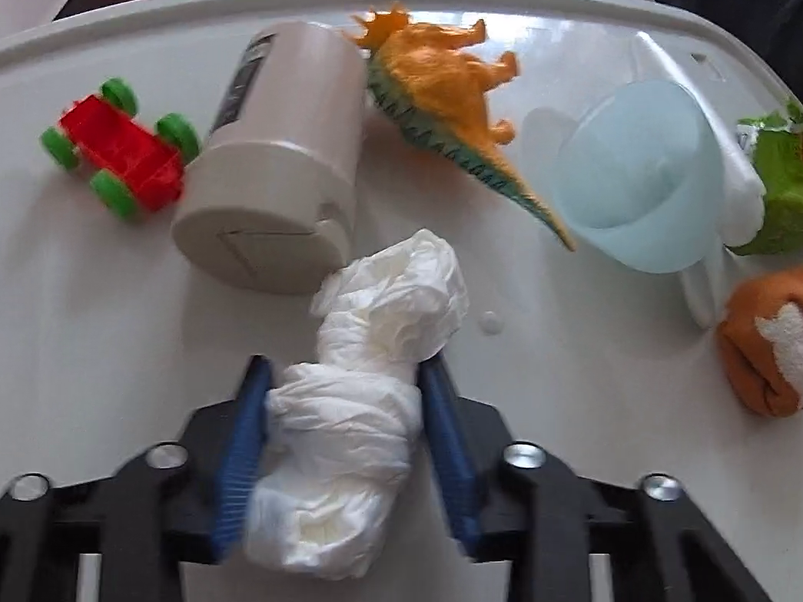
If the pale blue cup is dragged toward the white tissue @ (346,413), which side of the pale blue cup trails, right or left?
right
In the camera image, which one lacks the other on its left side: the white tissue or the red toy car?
the red toy car
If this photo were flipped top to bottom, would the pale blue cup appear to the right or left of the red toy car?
right
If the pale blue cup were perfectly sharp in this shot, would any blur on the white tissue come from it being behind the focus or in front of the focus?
in front of the focus
